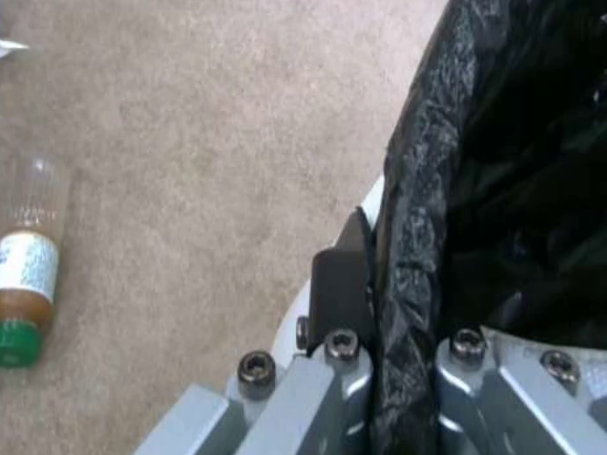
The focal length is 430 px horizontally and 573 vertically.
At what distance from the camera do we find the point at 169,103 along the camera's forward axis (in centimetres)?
62.3

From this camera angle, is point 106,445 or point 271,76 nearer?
point 106,445

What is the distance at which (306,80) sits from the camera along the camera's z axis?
0.740 meters

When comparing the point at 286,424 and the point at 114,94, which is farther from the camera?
the point at 114,94

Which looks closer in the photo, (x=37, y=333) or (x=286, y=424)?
(x=286, y=424)

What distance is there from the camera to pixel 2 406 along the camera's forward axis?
0.401 meters

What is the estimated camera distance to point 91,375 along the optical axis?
0.434m

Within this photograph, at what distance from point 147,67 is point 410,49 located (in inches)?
20.78

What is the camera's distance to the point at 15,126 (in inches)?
21.04

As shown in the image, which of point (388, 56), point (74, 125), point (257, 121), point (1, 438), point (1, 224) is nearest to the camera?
point (1, 438)

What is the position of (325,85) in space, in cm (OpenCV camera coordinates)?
(4.0, -18.6, 75.2)

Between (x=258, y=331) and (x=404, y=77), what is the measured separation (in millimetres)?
525

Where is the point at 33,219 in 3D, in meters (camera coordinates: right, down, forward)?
(-0.268, -0.006, 0.447)

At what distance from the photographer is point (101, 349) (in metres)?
0.447

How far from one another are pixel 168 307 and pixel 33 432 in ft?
0.483

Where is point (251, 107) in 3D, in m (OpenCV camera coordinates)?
(-0.077, -0.138, 0.670)

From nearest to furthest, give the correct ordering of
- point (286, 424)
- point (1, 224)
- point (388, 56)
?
1. point (286, 424)
2. point (1, 224)
3. point (388, 56)

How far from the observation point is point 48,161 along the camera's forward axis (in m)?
0.484

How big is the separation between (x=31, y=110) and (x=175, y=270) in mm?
236

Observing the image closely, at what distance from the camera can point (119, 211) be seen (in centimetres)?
52.4

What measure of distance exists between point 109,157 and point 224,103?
17.6 centimetres

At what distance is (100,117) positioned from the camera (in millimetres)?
578

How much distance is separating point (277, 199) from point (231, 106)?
140mm
